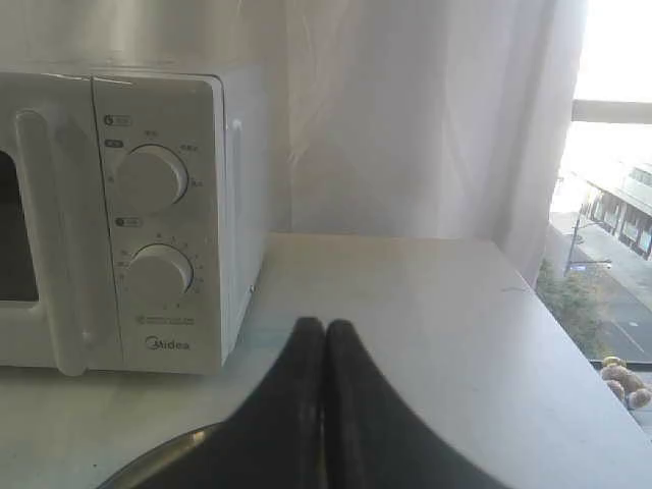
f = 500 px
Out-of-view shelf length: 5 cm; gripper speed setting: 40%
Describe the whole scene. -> A dark gripper is seen over a white tabletop, with part of a round, brownish dish at the bottom of the view. A white Midea microwave with two dials stands on the left, in front of a pale, sheer curtain. On the right, a window looks out on a street, and a brown stuffed toy sits near it.
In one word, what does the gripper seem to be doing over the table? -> Reaching
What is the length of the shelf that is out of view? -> 5 cm
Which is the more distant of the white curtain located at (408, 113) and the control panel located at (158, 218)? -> The white curtain.
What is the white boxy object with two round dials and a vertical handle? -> A microwave oven
